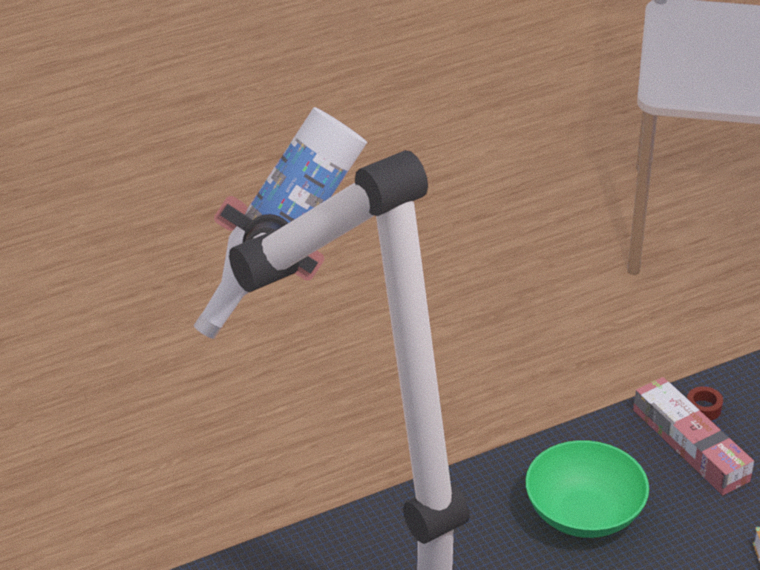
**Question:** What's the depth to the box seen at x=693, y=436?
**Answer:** Roughly 2.49 metres.

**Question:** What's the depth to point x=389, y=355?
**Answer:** Roughly 4.00 metres.

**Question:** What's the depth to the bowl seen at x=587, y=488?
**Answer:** Roughly 2.46 metres.

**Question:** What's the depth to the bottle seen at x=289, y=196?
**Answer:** Roughly 2.25 metres.

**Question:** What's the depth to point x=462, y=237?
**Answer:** Roughly 4.30 metres.

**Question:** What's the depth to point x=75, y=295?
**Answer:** Roughly 4.15 metres.

